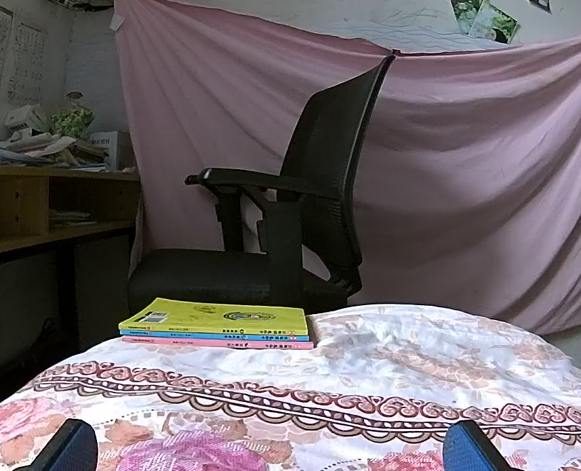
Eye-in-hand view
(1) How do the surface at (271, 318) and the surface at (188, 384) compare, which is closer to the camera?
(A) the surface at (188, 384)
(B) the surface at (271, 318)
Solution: A
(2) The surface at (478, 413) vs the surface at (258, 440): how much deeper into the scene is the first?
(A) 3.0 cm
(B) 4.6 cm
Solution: B
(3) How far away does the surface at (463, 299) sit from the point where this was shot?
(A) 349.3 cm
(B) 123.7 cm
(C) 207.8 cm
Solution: B
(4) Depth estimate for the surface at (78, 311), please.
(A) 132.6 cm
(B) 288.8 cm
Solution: A
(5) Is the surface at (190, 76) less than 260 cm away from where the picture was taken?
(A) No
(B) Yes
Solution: B
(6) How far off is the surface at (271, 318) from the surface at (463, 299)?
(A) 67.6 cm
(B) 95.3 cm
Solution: B
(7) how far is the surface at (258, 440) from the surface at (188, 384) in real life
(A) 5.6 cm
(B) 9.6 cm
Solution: B
